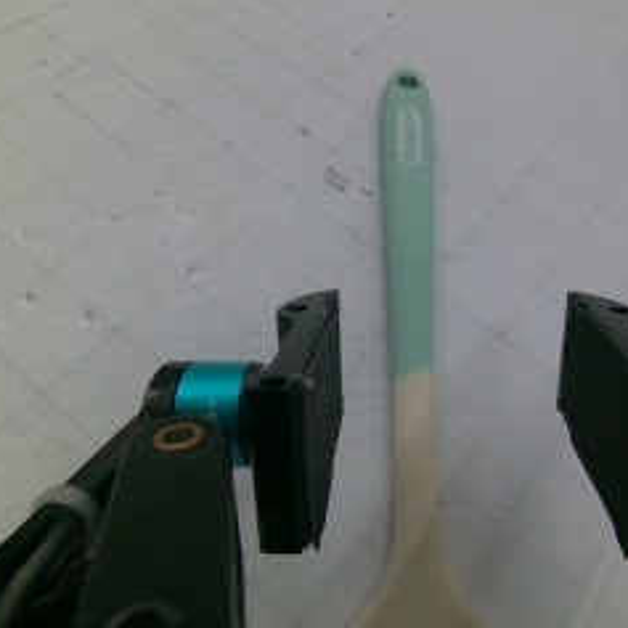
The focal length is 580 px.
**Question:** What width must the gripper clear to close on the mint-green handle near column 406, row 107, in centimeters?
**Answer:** 1.3 centimeters wide.

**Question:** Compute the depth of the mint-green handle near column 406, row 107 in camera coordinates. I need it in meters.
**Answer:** The camera is 0.179 meters from the mint-green handle near column 406, row 107.

